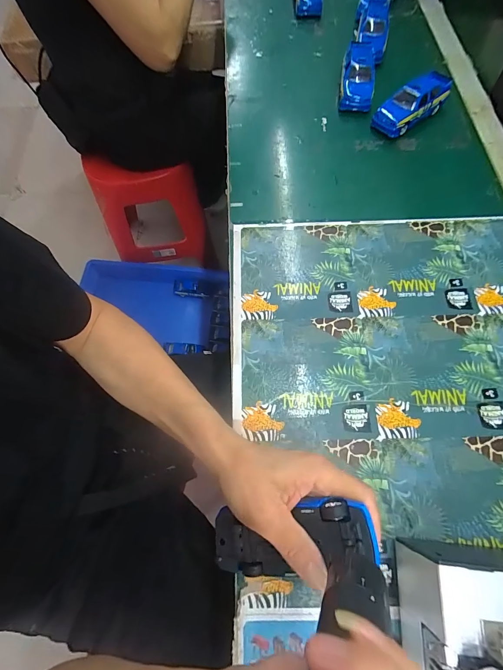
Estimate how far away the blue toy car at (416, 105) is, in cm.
49.0
